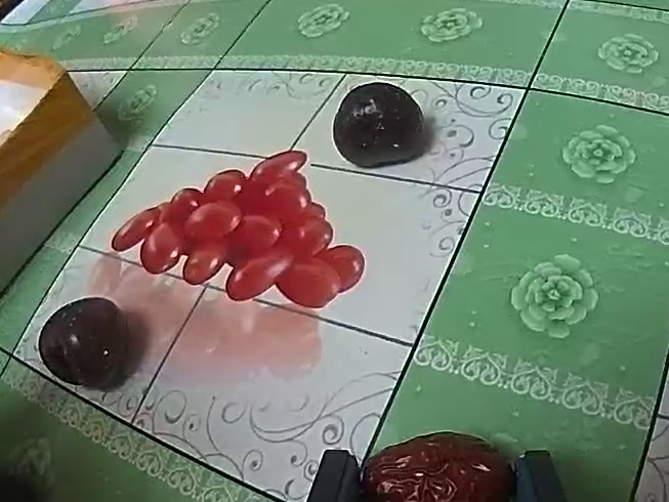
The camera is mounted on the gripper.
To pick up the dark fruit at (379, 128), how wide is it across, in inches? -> The dark fruit at (379, 128): about 1.0 in.
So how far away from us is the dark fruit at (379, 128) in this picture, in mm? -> Looks like 172 mm.
